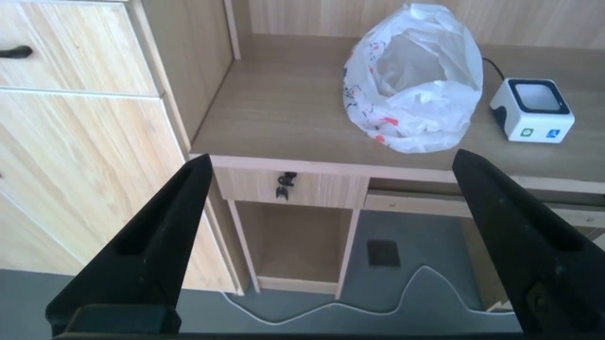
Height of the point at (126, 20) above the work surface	8.7 inches
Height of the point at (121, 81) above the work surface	5.2 inches
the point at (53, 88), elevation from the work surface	4.4 inches
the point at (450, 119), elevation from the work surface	2.9 inches
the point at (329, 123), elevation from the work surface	0.0 inches
